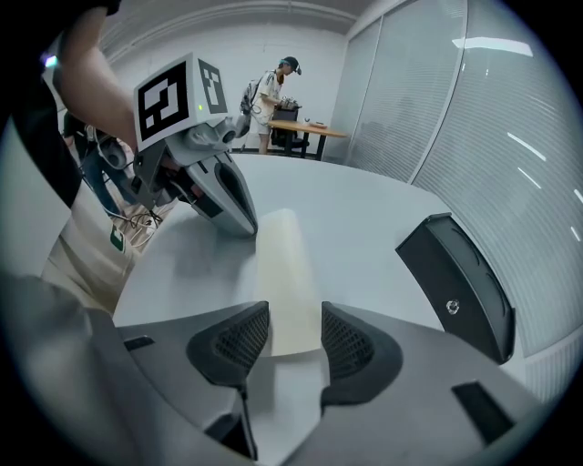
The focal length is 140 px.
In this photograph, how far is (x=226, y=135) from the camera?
125mm

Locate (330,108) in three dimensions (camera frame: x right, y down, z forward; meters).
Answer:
(0.653, -2.198, 1.894)

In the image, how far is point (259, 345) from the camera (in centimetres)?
9.1

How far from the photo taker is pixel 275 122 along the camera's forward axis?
1.345 metres

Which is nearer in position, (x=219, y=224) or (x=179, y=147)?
(x=179, y=147)

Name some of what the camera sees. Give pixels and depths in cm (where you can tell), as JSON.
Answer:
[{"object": "case", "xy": [286, 273], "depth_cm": 13.2}, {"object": "person", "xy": [271, 90]}]

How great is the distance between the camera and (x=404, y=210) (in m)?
0.319

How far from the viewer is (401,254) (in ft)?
0.652

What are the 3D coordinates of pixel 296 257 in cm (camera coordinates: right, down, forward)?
(0.4, 2.4, 14.1)

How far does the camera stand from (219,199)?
123 mm

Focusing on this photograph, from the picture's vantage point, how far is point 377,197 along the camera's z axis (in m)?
0.342

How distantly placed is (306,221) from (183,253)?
0.643 ft

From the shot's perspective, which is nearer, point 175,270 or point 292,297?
point 292,297

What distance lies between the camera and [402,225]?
0.269 meters

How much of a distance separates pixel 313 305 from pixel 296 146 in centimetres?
208.1

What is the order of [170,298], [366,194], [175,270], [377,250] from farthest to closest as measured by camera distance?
1. [366,194]
2. [377,250]
3. [175,270]
4. [170,298]

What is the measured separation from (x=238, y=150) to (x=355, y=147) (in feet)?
7.004

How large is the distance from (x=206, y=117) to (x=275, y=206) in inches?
6.96
